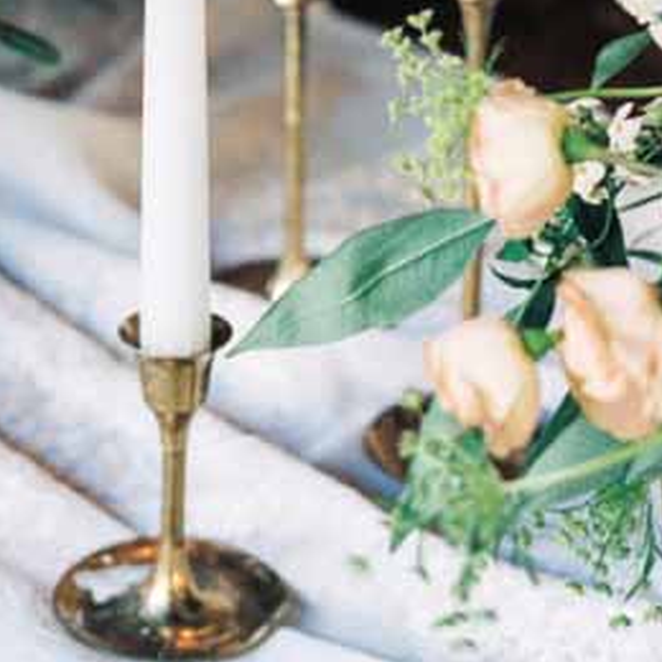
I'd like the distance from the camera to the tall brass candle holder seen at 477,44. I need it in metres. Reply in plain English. In camera coordinates, the tall brass candle holder seen at 477,44 has a depth of 1.401 m.
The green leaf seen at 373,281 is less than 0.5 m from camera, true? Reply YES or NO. NO.
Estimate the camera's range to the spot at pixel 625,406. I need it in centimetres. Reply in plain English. Measured from the camera, the spot at pixel 625,406 is 107.3 cm away.
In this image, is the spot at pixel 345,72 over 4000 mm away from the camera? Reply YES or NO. NO.
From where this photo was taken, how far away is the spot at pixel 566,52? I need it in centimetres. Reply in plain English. The range from the camera to the spot at pixel 566,52 is 168.8 cm.
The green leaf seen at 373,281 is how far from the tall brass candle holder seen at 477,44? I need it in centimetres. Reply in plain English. A straight line from the tall brass candle holder seen at 477,44 to the green leaf seen at 373,281 would be 24.1 cm long.
